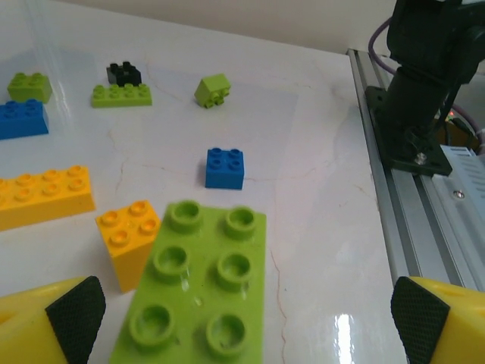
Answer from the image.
### Suppose a lens blur is added that grows stronger with distance from the camera. Which of the lime green brick at pixel (198, 296) or the small orange brick at pixel (129, 241) would be less blurred?
The lime green brick

### Raising the minimum range of a depth filter until one of the small orange brick at pixel (129, 241) or the lime green brick at pixel (198, 296) is dropped, which goes first?
The lime green brick

